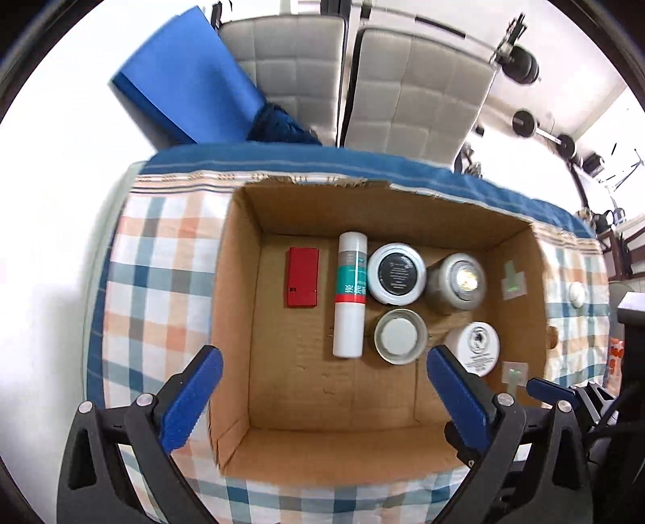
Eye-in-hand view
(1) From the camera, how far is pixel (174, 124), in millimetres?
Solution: I'd say 395 millimetres.
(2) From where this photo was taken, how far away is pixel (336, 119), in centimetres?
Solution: 69.9 centimetres from the camera.
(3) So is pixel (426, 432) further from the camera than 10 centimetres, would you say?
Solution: yes
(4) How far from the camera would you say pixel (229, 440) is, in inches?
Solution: Roughly 7.2 inches from the viewpoint.
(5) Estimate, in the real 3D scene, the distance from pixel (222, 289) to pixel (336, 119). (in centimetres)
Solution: It comes to 73.7 centimetres.
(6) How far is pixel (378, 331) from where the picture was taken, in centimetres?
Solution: Looks like 27.4 centimetres.
